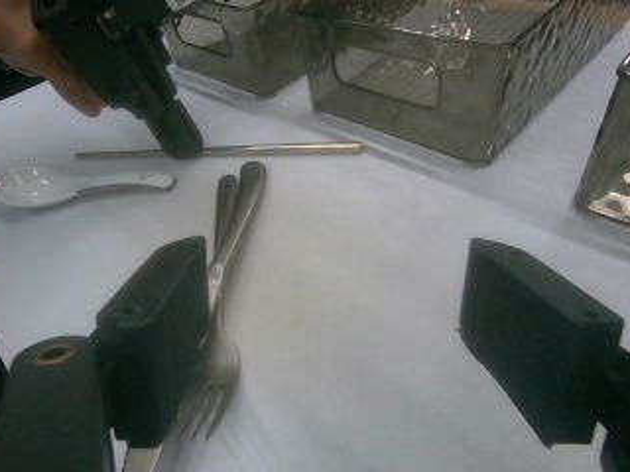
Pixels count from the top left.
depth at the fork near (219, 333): 20.8 cm
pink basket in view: no
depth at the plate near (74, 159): not visible
